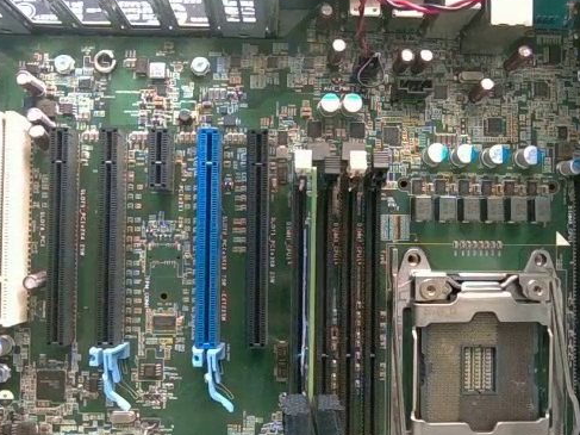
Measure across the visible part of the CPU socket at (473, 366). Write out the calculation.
True size ≈ 7.9 cm
Edges: (391, 365), (569, 369)
Size in the image = sqrt((569 - 391)^2 + (369 - 365)^2) = 178 px
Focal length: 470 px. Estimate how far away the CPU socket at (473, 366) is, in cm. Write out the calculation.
Depth = focal length * true size / size in the image = 470 * 7.9 / 178 = 20.9 cm
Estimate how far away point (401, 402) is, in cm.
20.1
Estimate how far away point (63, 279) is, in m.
0.195
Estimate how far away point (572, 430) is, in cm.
20.2
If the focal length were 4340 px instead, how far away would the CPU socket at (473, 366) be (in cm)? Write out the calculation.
Depth = focal length * true size / size in the image = 4340 * 7.9 / 178 = 192.6 cm
